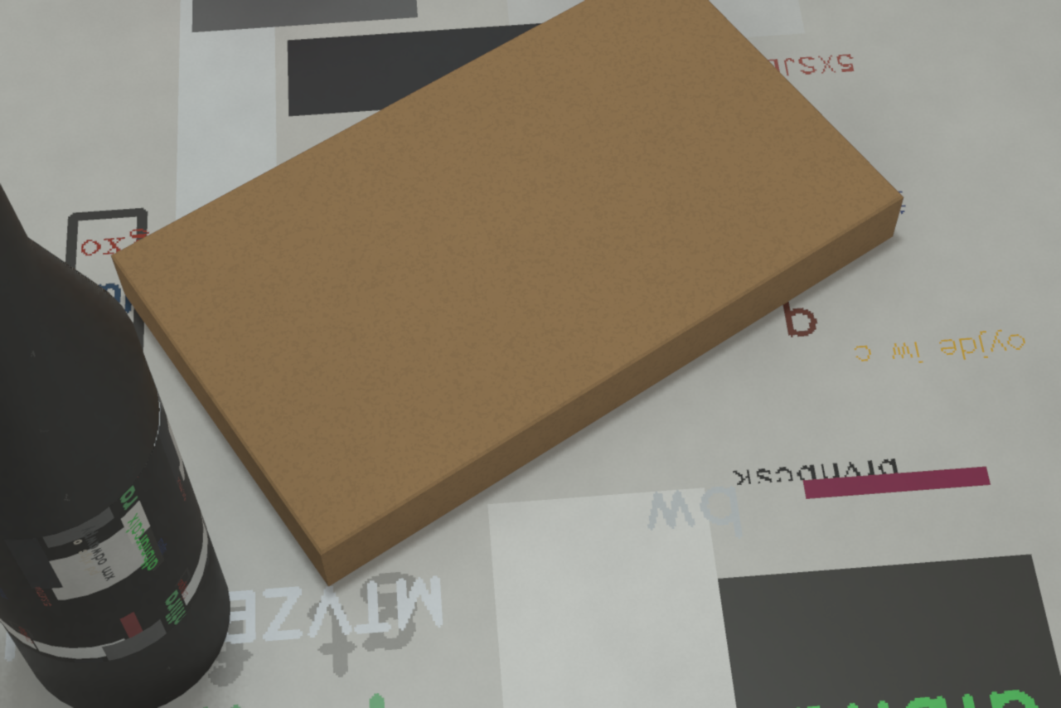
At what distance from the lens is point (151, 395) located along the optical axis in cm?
42.9

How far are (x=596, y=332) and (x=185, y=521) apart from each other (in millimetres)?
147

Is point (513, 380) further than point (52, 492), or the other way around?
point (513, 380)

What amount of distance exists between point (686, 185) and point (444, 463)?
12.4 centimetres

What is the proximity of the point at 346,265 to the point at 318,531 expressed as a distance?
9.1 centimetres

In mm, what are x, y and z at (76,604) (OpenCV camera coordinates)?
(-112, 62, 455)

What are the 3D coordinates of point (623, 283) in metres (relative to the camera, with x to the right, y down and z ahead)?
(0.029, -0.021, 0.567)

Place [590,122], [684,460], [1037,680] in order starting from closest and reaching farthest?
[1037,680], [684,460], [590,122]

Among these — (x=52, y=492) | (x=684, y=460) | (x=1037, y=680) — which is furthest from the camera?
(x=684, y=460)

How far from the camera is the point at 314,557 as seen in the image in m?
0.533

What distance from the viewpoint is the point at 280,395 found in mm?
547

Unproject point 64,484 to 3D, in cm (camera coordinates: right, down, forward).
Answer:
(-10.3, 2.9, 40.8)

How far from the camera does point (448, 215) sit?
580 mm

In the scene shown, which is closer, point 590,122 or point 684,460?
point 684,460

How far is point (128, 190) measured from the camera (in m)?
0.615

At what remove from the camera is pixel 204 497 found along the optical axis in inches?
21.89

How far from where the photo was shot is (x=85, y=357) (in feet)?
1.307

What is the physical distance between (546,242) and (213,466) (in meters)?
0.123

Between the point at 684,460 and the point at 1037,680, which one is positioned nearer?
the point at 1037,680

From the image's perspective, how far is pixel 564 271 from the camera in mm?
569

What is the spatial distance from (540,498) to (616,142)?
0.121 meters

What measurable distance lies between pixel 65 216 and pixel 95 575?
19.7 centimetres

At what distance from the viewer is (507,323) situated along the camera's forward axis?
22.03 inches
